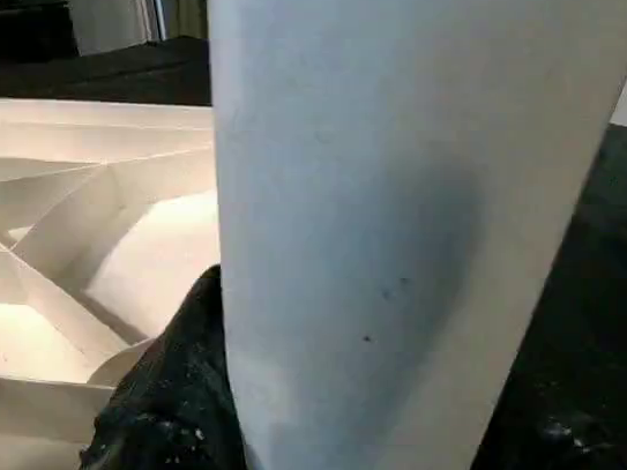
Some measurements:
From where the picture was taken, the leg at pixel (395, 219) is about 4.7 cm away.
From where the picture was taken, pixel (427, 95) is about 4.1 cm away.
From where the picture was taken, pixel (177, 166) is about 29.9 cm away.
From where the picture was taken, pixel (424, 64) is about 3.9 cm away.
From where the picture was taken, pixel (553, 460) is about 6.2 cm away.
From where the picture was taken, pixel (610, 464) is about 5.7 cm away.
